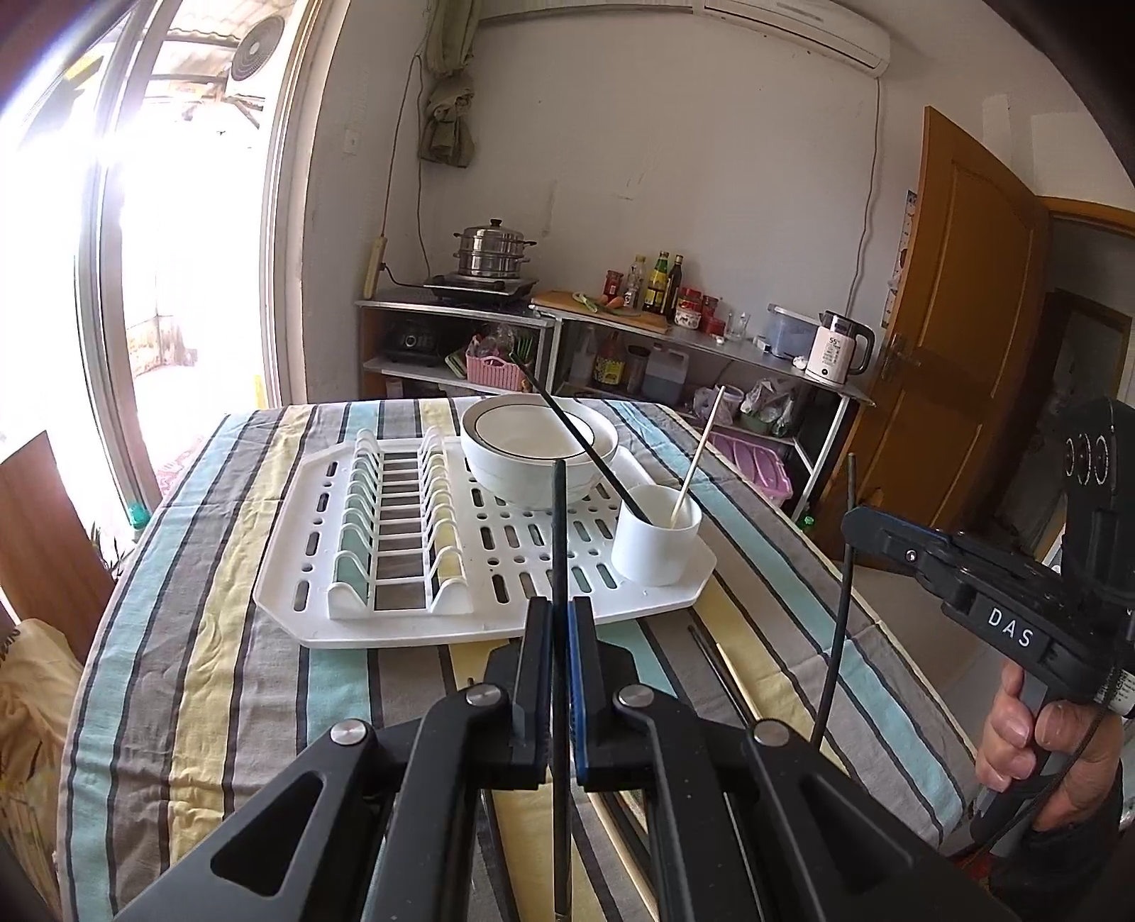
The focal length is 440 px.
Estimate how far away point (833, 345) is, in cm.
114.8
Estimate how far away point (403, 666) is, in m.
0.269
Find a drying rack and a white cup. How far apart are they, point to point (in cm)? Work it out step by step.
Drying rack: at (313, 568), depth ≈ 31.1 cm
White cup: at (657, 543), depth ≈ 33.5 cm
Difference in the image plane ≈ 27.8 cm
Depth difference = 33.5 − 31.1 = 2.4 cm
Distance = √(difference in the image plane² + depth difference²) = √(27.8² + 2.4²) = 27.9 cm
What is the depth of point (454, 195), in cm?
149.0
